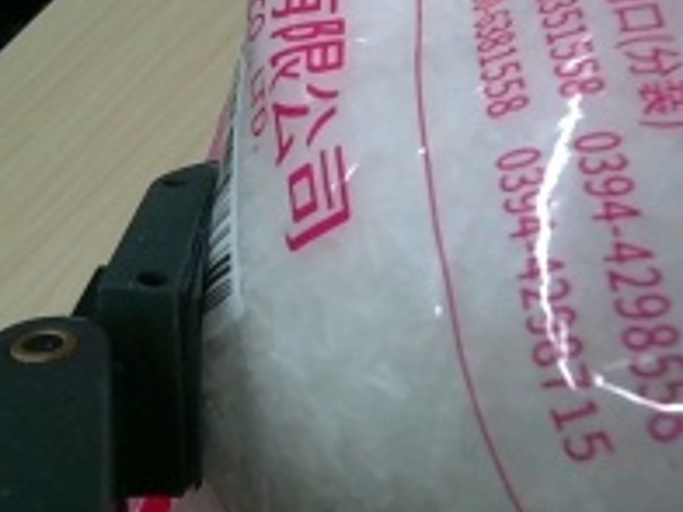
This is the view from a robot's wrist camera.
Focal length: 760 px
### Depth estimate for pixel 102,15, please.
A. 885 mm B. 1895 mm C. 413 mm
C. 413 mm

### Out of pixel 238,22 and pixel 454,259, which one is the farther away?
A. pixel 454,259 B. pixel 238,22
B. pixel 238,22

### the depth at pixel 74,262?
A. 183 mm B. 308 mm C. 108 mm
B. 308 mm

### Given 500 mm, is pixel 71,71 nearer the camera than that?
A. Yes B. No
A. Yes

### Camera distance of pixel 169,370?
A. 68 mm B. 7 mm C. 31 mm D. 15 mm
A. 68 mm

